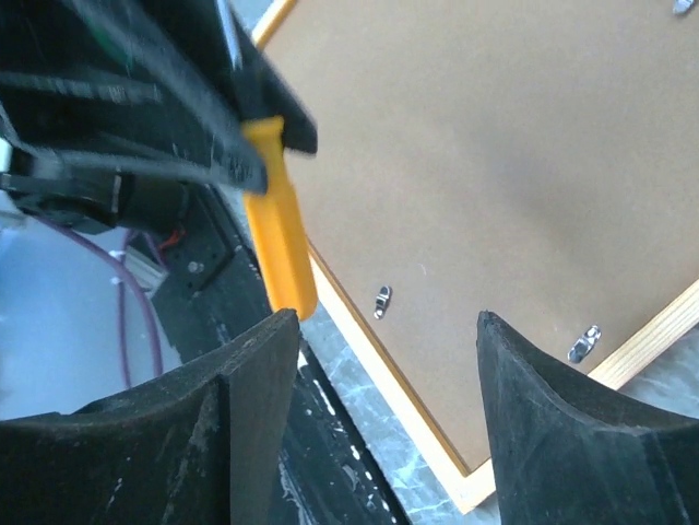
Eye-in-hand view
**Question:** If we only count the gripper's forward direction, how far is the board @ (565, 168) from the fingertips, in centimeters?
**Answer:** 14.5 centimeters

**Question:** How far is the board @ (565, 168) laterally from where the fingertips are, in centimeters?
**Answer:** 10.2 centimeters to the right

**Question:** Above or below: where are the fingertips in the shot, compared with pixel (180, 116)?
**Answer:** below

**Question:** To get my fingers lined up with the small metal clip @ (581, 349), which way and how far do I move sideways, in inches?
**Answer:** 4.1 inches to the right

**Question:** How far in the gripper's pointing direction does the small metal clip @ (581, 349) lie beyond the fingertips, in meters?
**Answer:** 0.051 meters

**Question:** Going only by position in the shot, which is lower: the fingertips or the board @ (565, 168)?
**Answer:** the fingertips

